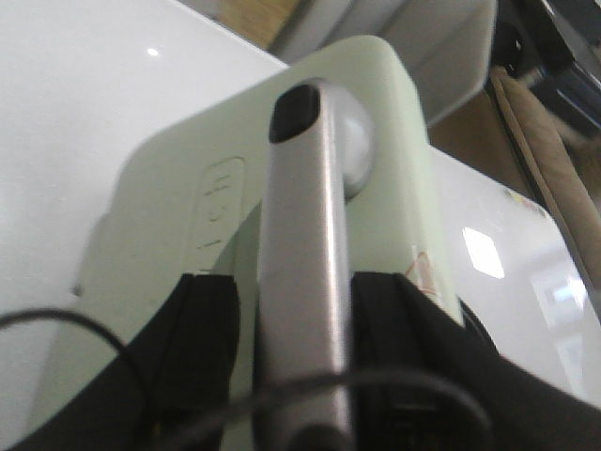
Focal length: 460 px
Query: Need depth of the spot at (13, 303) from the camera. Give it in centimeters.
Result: The depth is 27.1 centimeters.
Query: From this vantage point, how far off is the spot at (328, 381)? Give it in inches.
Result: Roughly 3.1 inches.
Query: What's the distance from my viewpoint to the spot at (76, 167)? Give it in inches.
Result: It's about 13.2 inches away.
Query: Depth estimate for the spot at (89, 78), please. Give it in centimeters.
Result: Its depth is about 37.8 centimeters.
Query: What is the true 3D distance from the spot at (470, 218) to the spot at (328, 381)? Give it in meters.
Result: It comes to 0.638 meters.
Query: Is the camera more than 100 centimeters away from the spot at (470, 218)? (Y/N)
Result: N
